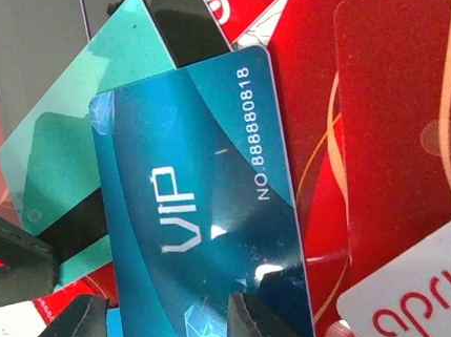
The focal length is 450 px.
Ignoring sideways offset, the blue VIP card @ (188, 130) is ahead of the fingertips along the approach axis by 0.023m.
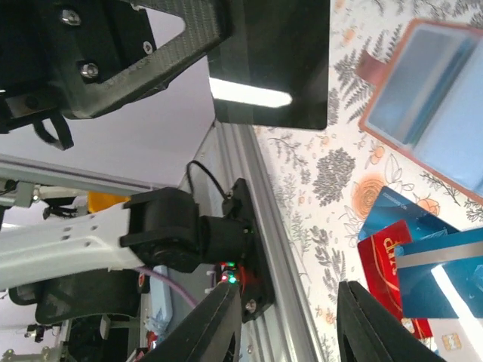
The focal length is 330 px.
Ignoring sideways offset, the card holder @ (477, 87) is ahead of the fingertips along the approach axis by 0.156m.
